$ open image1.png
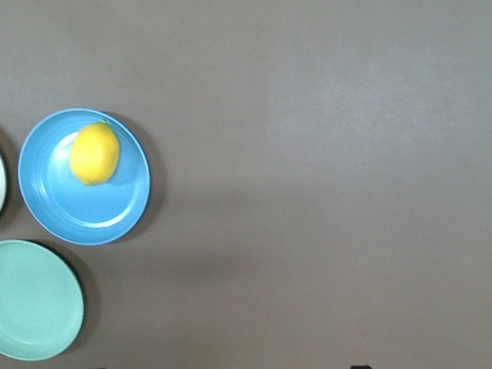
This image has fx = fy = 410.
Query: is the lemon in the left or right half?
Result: left
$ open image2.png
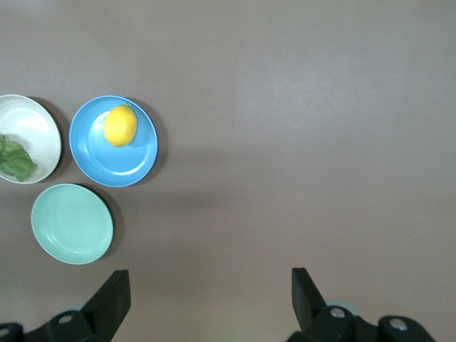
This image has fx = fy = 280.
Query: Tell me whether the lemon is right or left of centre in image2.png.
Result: left
